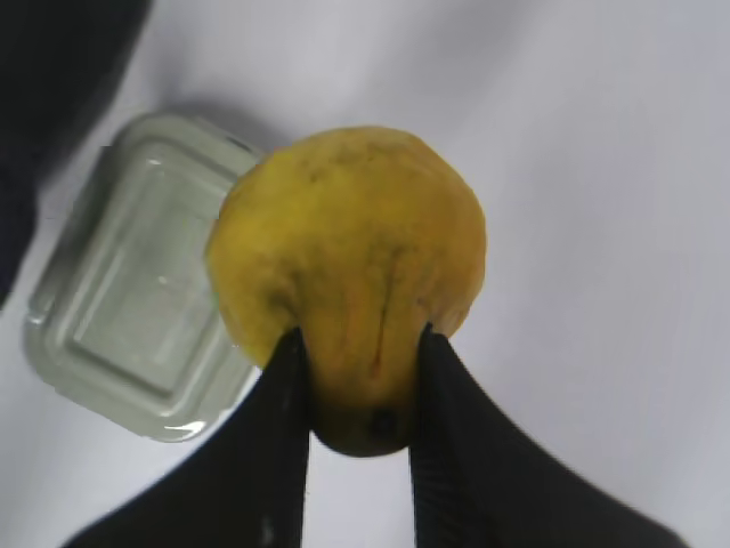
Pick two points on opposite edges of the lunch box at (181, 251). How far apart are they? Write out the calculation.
True size ~ 14.7 cm
Edges: (104, 416), (235, 137)
Size in pixels = sqrt((235 - 104)**2 + (416 - 137)**2) = 308 px
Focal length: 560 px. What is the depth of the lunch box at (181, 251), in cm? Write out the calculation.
Depth = focal length * true size / size in pixels = 560 * 14.7 / 308 = 26.7 cm
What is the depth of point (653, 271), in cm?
32.5
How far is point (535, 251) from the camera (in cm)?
32.4
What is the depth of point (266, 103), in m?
0.32
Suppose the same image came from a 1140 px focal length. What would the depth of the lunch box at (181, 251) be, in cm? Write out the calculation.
Depth = focal length * true size / size in pixels = 1140 * 14.7 / 308 = 54.4 cm
